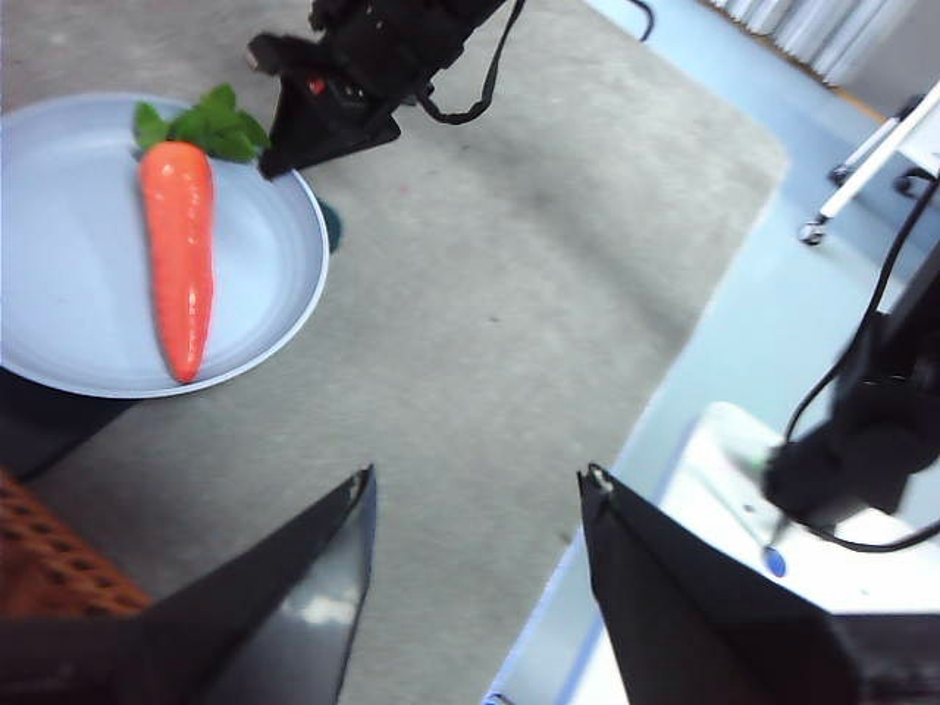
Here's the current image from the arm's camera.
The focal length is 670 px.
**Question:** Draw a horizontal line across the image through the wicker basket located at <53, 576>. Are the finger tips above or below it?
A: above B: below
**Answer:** A

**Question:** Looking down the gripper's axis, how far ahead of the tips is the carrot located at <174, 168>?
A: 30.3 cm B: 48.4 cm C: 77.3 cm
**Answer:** A

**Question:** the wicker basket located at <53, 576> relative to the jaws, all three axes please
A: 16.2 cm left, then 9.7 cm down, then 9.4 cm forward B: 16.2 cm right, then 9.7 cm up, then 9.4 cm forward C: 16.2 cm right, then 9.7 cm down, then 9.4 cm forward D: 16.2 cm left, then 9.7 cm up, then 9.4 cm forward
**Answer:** A

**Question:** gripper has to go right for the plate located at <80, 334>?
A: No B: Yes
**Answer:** A

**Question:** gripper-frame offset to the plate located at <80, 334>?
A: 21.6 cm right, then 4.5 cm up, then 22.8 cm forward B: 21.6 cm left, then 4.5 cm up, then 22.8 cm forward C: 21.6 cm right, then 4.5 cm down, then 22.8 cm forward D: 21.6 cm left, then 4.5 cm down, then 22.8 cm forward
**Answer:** D

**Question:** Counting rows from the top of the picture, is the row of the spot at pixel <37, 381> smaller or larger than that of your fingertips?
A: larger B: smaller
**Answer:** B

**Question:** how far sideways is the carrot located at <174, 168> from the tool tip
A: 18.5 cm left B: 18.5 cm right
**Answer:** A

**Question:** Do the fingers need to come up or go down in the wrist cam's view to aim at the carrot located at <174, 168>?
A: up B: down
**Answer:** A

